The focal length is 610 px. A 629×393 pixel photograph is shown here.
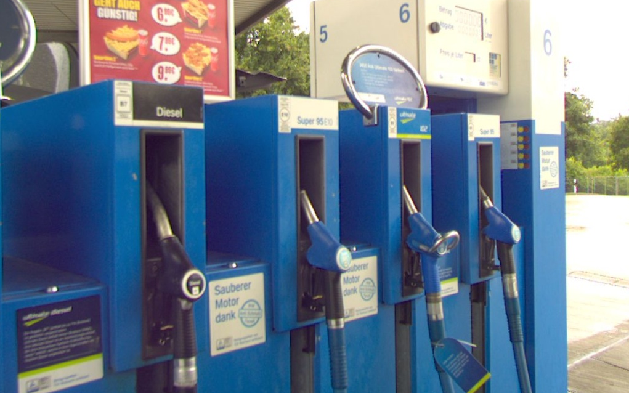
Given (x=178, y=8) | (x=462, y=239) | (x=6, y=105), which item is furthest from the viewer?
(x=462, y=239)

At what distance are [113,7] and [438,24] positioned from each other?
94 centimetres

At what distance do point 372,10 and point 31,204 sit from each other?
1.40 metres

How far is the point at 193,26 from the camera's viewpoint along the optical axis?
1.60 m

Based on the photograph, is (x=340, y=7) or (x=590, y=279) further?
(x=590, y=279)

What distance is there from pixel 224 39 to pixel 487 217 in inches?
772

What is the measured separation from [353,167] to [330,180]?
0.24 meters

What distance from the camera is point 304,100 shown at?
1.58 meters

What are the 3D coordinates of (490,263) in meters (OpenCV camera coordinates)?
(2.83, 1.04, 10.09)

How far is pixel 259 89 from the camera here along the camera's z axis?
1.60 meters

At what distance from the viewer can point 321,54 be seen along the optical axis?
7.38 ft

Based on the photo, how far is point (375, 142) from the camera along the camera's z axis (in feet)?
5.61

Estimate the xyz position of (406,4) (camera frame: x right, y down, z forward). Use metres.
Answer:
(0.29, -0.58, 1.90)

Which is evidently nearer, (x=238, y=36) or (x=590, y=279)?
(x=238, y=36)

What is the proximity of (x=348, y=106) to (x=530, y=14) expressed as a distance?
910mm

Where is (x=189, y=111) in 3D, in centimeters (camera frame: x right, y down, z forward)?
(-26, -17, 127)

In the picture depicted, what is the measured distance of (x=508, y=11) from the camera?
83.0 inches

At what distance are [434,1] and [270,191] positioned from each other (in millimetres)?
762

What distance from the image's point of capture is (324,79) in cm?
161

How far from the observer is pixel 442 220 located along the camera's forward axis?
18.5m

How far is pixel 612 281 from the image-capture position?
865 cm

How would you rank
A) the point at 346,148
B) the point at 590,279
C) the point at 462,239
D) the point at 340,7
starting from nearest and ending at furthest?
the point at 346,148
the point at 340,7
the point at 590,279
the point at 462,239
